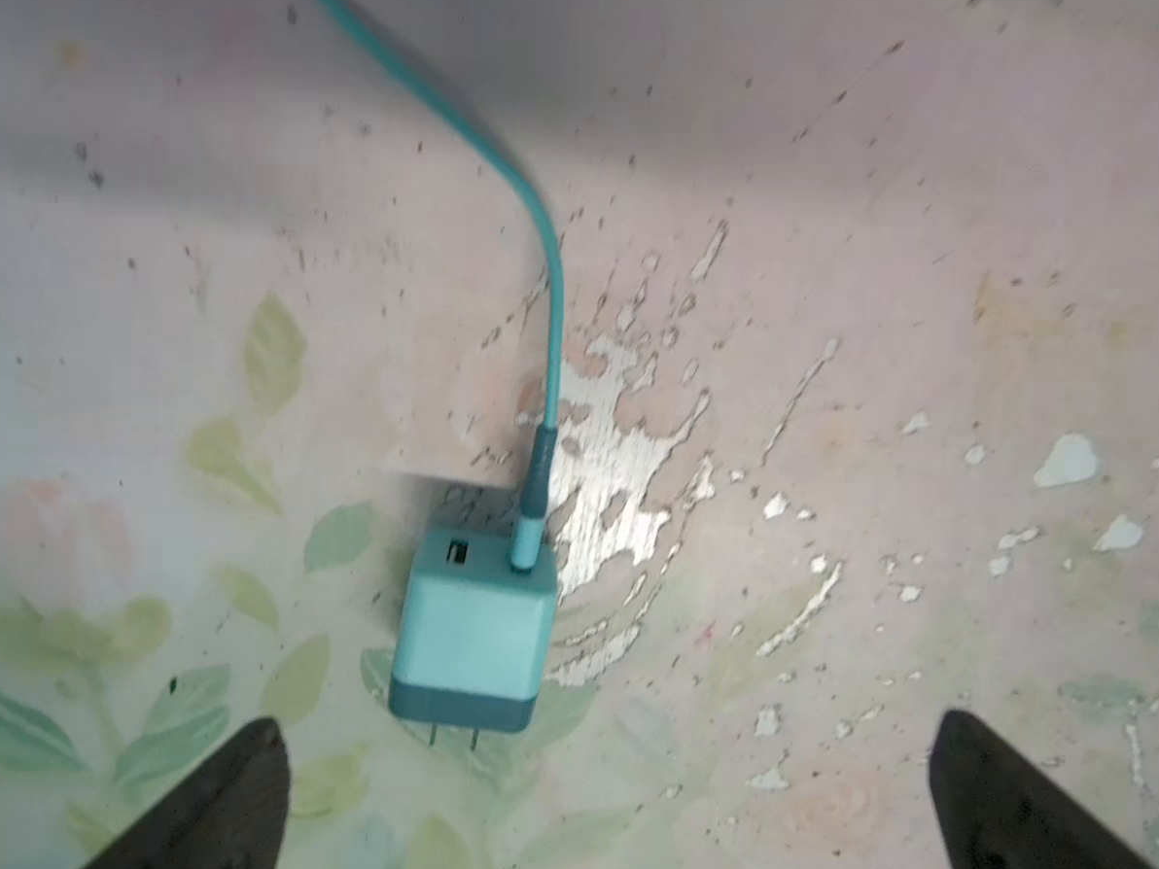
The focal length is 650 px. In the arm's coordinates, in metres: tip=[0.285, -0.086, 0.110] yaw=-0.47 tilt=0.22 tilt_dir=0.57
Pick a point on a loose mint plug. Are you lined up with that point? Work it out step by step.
Loose mint plug: pixel (472, 636)
Spot straight below the gripper: (571, 443)
Gap right in the image ≈ -0.028 m
Gap up in the image ≈ -0.040 m
Image right, in the arm's axes = (cos(yaw), sin(yaw)) = (cos(-0.47), sin(-0.47)) = (0.892, -0.453)
Image up, in the arm's axes = (-sin(yaw), cos(yaw)) = (0.453, 0.892)
Move = gap right × image right + gap up × image up = -0.028 × (0.892, -0.453) + (-0.040) × (0.453, 0.892) = (-0.043, -0.023) m
New position = tip + move = (0.285, -0.086) + (-0.043, -0.023) = (0.242, -0.109) m
Length of the move = √((-0.043)² + (-0.023)²) = 0.049 m
Lined up (within 0.02 m)? 0.049 ≥ 0.02, so no
